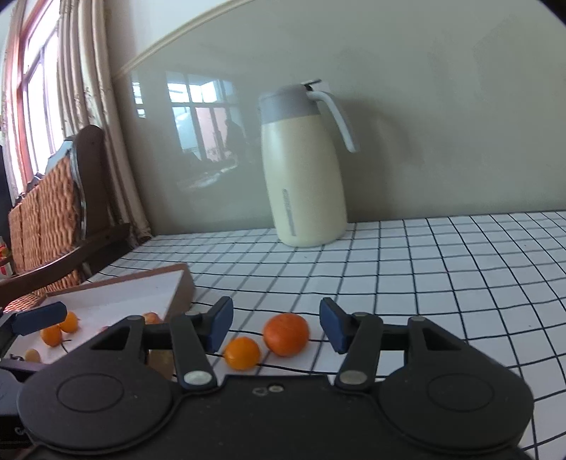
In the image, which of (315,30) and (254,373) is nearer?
(254,373)

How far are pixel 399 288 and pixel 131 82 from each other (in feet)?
2.80

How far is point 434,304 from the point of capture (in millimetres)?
240

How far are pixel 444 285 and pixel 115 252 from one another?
2.619 ft

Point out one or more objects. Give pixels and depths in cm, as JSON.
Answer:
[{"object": "larger mandarin", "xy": [284, 334], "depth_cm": 21.7}, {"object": "box", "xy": [141, 293], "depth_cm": 37.5}, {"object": "smaller orange", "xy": [242, 352], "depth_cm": 21.5}]

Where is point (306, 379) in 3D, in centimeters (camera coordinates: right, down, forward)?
(0.7, 3.3, 5.7)

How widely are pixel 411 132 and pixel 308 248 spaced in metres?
0.30

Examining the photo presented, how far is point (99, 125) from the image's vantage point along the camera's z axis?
24.73 inches

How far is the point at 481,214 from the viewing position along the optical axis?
40.3 centimetres

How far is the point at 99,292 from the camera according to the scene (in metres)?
0.37

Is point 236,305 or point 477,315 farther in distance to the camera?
point 236,305

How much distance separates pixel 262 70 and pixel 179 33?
0.947 ft

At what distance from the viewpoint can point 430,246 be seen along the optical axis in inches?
13.78

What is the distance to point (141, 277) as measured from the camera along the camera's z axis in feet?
1.21

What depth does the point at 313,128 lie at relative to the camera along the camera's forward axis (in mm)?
384

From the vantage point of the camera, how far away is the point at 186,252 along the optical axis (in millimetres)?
548

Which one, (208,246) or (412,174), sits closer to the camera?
(412,174)

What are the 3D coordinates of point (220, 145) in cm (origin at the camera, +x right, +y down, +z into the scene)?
(-13.3, -22.4, 58.5)
